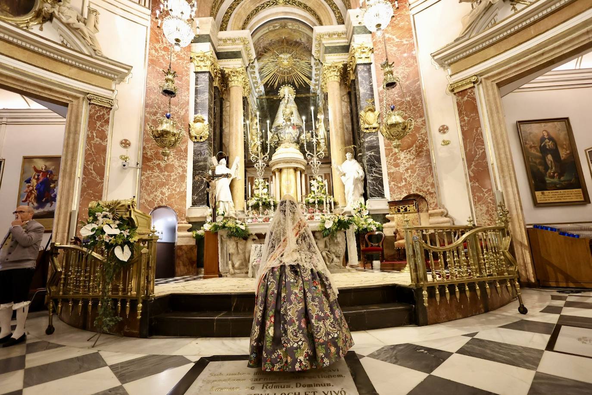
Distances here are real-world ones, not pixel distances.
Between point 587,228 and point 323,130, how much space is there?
8.98 meters

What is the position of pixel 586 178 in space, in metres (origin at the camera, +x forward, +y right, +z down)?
(7.94, 7.79, -0.51)

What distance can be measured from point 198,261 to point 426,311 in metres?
6.52

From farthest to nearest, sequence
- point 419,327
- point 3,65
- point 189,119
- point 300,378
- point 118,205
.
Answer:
point 189,119
point 3,65
point 118,205
point 419,327
point 300,378

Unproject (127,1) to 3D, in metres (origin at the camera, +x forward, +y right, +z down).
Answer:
(8.73, -4.98, -5.79)

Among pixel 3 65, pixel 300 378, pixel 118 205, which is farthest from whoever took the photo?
pixel 3 65

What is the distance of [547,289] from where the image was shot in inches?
212

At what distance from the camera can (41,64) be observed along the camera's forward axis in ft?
21.8

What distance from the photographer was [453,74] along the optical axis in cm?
758

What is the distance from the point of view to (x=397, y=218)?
25.6ft

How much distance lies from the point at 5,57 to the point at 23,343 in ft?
20.1

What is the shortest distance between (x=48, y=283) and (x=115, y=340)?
137cm

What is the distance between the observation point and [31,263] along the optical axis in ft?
11.5

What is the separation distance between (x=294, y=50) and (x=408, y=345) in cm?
1482

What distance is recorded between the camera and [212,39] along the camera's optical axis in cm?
1027

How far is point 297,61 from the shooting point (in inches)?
580

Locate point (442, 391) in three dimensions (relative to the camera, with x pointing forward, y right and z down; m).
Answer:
(1.90, 0.94, 1.25)

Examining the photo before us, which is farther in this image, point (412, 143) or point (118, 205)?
point (412, 143)

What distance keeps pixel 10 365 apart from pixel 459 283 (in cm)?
475

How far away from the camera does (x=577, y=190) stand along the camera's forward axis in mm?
7887

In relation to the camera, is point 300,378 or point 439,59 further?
point 439,59

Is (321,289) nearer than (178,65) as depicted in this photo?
Yes

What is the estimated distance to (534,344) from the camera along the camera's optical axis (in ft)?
8.64
